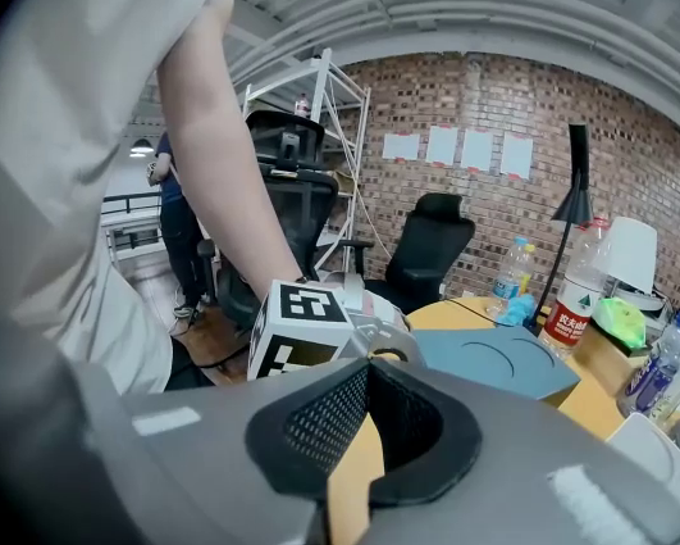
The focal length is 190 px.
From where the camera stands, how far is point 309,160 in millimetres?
669

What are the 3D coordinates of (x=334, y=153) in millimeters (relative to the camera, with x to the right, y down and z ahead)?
(-71, -1070, 1577)

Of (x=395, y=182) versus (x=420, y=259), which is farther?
(x=395, y=182)

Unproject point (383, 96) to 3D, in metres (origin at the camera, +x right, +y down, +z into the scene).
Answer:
(0.309, -1.442, 1.214)

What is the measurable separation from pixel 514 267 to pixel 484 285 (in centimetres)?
104.4

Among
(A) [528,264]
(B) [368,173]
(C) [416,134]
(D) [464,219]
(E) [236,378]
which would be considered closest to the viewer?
(A) [528,264]

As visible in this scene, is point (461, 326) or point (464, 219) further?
point (464, 219)

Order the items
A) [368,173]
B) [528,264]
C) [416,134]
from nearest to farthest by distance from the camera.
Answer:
[528,264], [416,134], [368,173]

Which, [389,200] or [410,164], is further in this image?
[389,200]

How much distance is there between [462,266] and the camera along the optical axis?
4.142 ft

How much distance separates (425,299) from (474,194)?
861 mm

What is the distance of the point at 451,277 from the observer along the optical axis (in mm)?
1338

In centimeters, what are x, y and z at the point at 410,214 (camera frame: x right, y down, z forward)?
(47.6, -39.7, 122.7)

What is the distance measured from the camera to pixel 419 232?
1.14 meters

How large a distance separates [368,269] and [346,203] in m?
0.64

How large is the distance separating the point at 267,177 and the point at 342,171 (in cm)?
117.0

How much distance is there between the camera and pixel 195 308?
4.858 ft

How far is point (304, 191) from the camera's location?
713 millimetres

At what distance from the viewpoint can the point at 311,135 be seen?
0.62 meters

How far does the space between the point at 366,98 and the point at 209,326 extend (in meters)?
2.22

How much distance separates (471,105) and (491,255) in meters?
1.10

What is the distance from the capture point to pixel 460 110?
946 millimetres

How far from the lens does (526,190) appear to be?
0.85 meters
